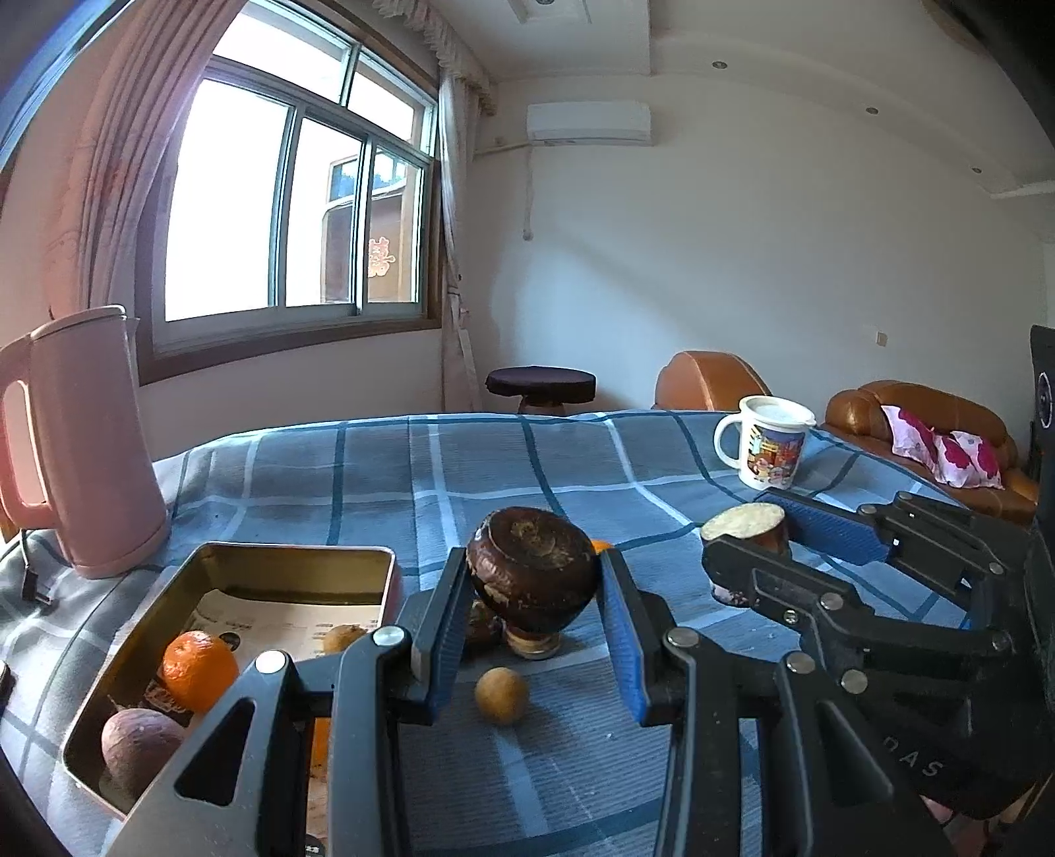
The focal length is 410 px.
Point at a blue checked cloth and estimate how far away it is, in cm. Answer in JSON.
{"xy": [462, 475], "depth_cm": 40.2}
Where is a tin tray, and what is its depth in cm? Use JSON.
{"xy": [218, 561], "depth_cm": 20.8}
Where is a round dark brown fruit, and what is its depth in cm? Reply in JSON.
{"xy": [531, 569], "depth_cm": 10.1}
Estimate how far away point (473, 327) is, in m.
2.637
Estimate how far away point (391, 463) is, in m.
0.394
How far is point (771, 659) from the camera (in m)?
0.192
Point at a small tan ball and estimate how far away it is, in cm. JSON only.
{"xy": [502, 696], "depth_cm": 16.1}
